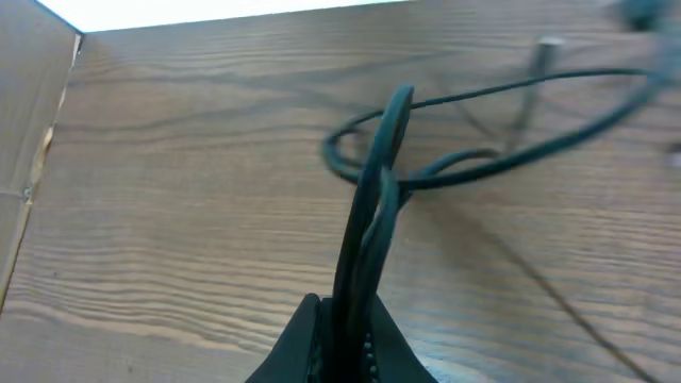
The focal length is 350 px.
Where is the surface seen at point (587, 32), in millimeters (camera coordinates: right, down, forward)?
(217, -142, 303)

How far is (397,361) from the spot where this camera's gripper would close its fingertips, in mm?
36

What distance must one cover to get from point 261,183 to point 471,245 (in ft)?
0.665

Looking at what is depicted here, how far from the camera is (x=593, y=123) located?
0.285 m

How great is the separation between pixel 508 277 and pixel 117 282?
37.4 centimetres

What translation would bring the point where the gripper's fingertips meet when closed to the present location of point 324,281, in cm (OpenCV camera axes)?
(-1.6, 4.5, 21.0)

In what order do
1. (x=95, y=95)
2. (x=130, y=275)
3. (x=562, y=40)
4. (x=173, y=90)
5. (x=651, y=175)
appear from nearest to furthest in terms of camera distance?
1. (x=651, y=175)
2. (x=562, y=40)
3. (x=130, y=275)
4. (x=173, y=90)
5. (x=95, y=95)

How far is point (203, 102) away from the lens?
381 mm

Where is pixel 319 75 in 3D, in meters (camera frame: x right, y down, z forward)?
(-0.024, -0.120, 0.355)

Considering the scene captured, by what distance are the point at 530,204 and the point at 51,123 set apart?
545 mm

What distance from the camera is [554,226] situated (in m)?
0.275

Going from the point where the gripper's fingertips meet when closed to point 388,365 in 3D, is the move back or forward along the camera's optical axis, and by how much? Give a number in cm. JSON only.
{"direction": "back", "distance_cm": 3.5}

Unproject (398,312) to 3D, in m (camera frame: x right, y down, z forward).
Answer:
(0.046, 0.100, 0.287)

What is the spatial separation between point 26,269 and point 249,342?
287 millimetres

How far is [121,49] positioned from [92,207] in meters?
0.202

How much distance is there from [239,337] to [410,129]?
0.806ft

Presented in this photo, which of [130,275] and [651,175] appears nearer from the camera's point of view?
[651,175]

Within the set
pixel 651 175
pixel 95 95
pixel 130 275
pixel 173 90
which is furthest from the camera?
pixel 95 95

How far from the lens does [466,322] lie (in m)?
0.273

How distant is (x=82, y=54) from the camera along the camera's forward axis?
1.456ft

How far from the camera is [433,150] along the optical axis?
311mm

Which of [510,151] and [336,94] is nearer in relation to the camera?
[510,151]

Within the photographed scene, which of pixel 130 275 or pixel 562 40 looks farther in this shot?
pixel 130 275

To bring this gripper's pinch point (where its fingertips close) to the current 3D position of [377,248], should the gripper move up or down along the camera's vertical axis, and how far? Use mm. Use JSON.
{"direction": "up", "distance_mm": 20}

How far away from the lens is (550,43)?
12.15 inches

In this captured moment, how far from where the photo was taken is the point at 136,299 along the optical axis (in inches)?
13.57

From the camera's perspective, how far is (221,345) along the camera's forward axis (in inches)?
12.35
